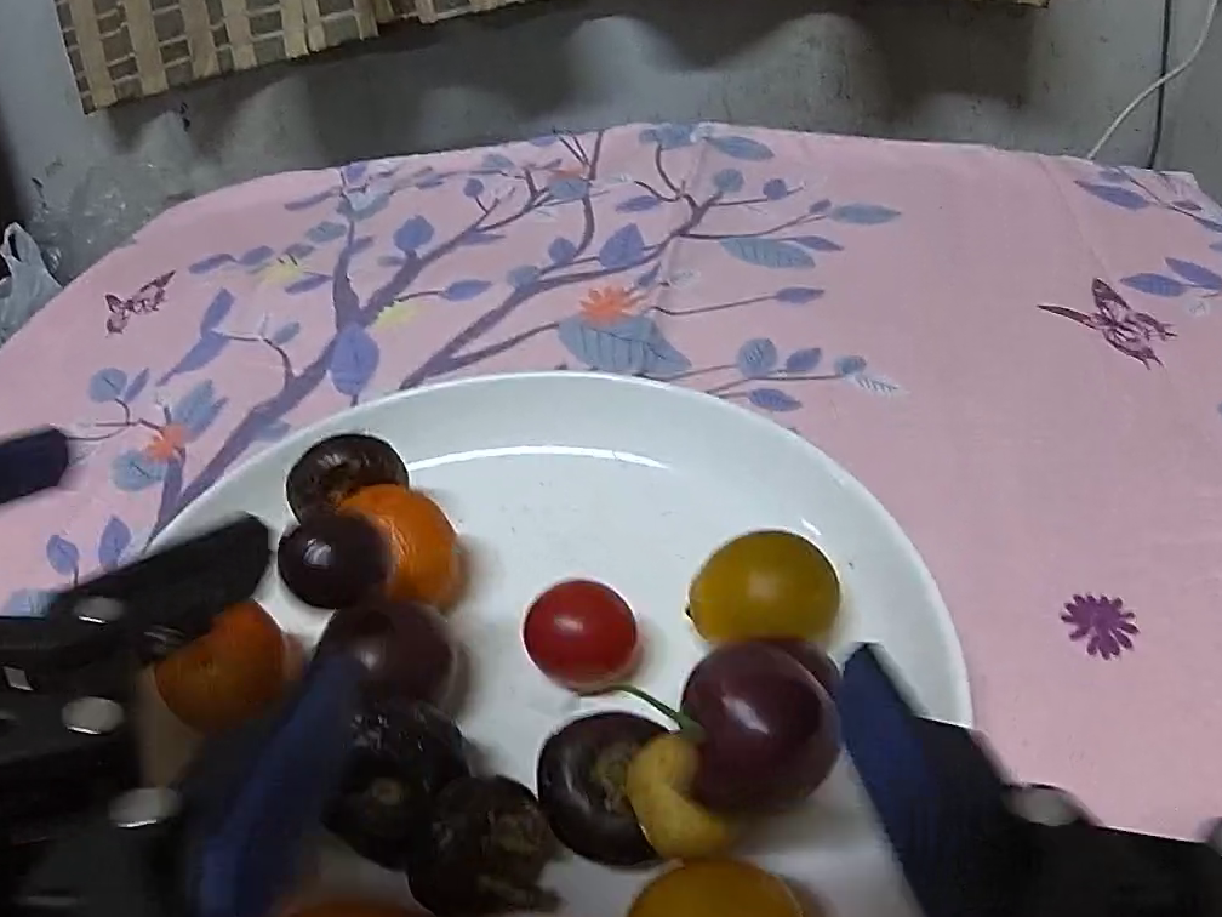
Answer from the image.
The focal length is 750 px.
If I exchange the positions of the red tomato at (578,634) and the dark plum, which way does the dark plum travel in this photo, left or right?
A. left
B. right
A. left
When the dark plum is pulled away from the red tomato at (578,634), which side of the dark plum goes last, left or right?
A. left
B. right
A. left
